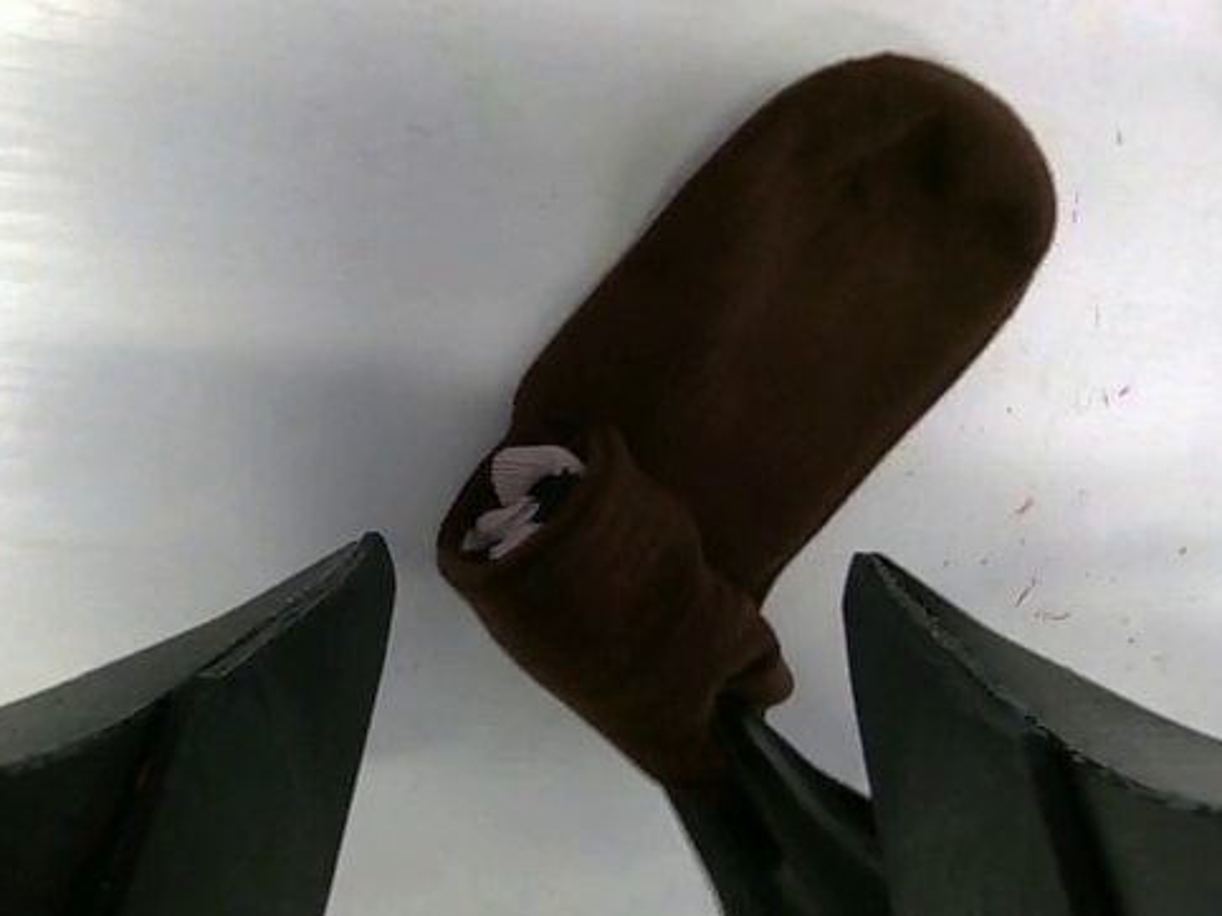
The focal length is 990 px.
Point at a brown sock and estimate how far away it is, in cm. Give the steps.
Position in the image: (853, 244)
Opposite edges: (561, 694), (931, 67)
Apparent span = √((931 − 561)² + (694 − 67)²) = 728 px
True span ≈ 14.4 cm
Distance = focal length × true span / apparent span = 990 × 14.4 / 728 = 19.6 cm
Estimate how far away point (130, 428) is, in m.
0.165
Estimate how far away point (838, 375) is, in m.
0.213
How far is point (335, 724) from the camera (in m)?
0.125
